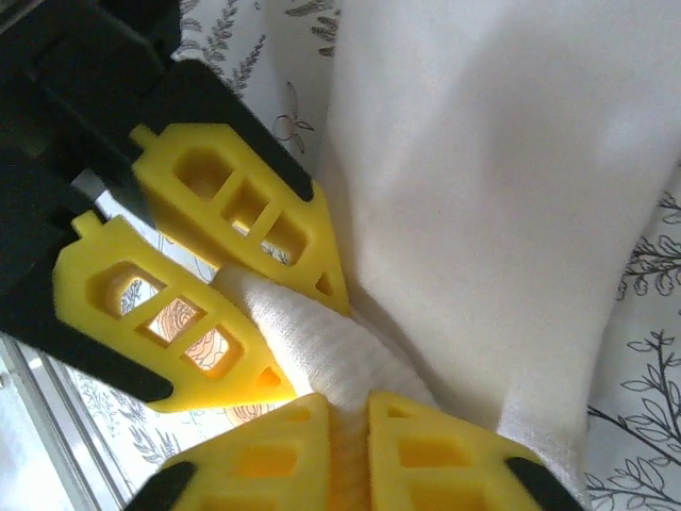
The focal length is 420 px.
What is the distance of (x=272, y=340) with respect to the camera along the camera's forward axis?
0.296 feet

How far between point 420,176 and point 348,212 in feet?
0.076

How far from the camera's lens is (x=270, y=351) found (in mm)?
94

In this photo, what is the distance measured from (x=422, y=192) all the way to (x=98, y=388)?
0.695 ft

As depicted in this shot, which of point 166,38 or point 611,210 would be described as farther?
point 166,38

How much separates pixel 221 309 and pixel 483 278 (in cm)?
5.9

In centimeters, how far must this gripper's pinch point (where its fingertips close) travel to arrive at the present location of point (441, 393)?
2.4

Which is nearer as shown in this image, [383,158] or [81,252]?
[81,252]

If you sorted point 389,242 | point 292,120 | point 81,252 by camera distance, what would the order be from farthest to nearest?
point 292,120 → point 389,242 → point 81,252

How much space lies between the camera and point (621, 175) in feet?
0.268

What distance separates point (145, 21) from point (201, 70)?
0.036m

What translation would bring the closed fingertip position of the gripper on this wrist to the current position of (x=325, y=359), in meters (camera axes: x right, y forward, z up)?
(-0.005, -0.007, 0.014)

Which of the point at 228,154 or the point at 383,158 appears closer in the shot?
the point at 228,154

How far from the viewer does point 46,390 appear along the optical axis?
26.7 cm

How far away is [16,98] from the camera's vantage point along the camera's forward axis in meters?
0.070

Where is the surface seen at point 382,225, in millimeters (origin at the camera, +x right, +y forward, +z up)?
(10, 110, 8)

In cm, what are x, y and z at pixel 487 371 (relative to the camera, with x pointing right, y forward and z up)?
(3.3, 9.5, -2.7)

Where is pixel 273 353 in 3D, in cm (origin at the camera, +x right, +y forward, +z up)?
(-1.6, 9.3, -2.2)

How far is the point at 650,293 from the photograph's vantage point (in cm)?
8.2

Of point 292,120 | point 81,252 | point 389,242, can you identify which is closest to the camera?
point 81,252

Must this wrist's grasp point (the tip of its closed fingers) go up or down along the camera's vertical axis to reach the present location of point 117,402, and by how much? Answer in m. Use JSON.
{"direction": "down", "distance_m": 0.041}

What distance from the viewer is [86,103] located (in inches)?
2.83

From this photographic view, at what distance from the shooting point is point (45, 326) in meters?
0.069

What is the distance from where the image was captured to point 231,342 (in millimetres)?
92

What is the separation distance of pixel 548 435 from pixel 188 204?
8.8 cm

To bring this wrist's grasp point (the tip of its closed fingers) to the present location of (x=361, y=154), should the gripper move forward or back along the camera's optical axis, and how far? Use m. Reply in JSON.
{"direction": "forward", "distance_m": 0.022}
